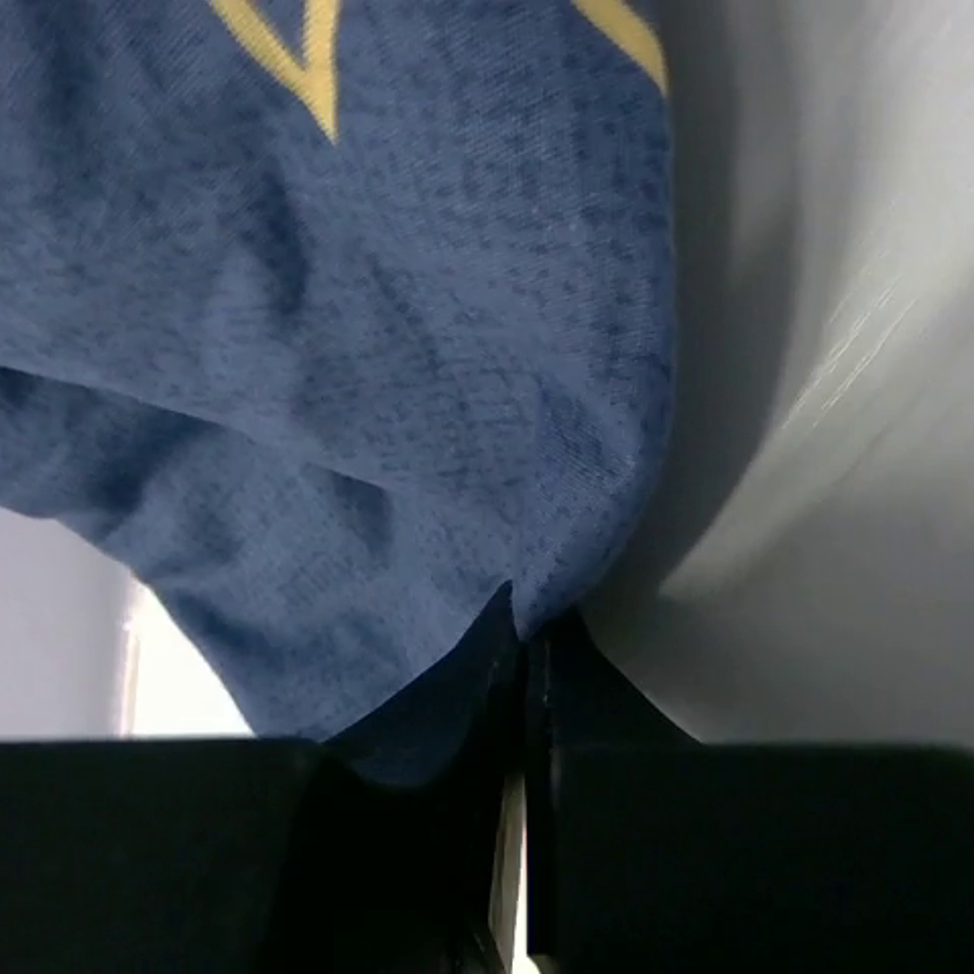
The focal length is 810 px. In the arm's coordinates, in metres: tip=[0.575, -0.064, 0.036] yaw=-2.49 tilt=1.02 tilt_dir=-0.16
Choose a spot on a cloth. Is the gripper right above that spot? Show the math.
Cloth: at (291, 283)
Going straight down, the gripper lands at: (550, 591)
Gap right in the picture: about -0.026 m
Gap up in the picture: about 0.056 m
Picture right, in the arm's axes = (cos(yaw), sin(yaw)) = (cos(-2.49), sin(-2.49)) = (-0.795, -0.606)
Picture up, in the arm's axes = (-sin(yaw), cos(yaw)) = (0.606, -0.795)
Move = gap right * picture right + gap up * picture up = -0.026 * (-0.795, -0.606) + 0.056 * (0.606, -0.795) = (0.055, -0.029) m
New position = tip + move = (0.575, -0.064) + (0.055, -0.029) = (0.630, -0.093) m
Distance to move = sqrt(0.055^2 + (-0.029)^2) = 0.062 m
Lined up (within 0.02 m)? 0.062 >= 0.02, so no
